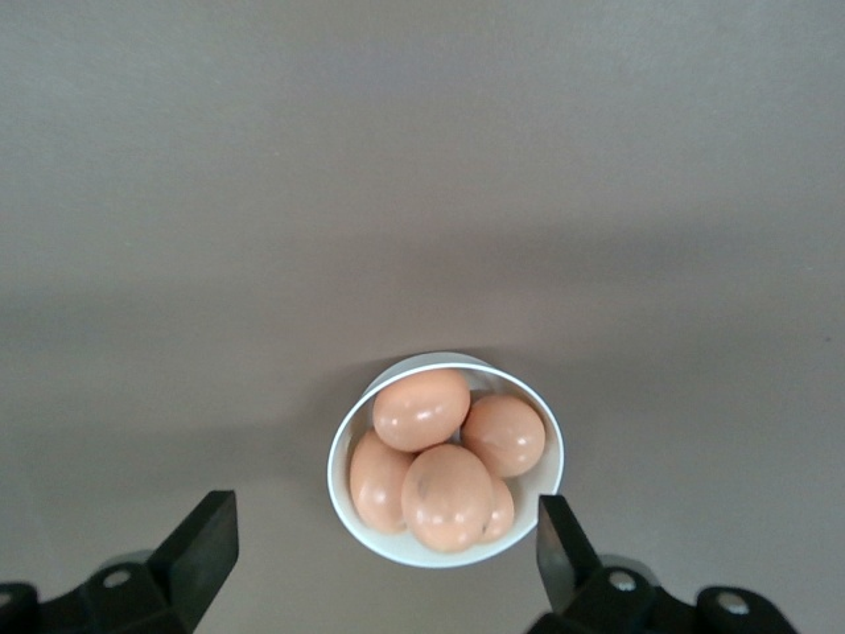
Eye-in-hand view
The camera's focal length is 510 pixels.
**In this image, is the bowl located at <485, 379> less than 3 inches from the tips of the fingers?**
no

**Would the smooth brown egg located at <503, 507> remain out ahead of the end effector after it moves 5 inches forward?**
no

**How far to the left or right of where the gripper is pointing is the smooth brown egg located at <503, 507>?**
For the smooth brown egg located at <503, 507>: 2.0 inches to the right.

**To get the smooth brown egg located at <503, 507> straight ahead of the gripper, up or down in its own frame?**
In the gripper's frame, the vertical direction toward the smooth brown egg located at <503, 507> is down.

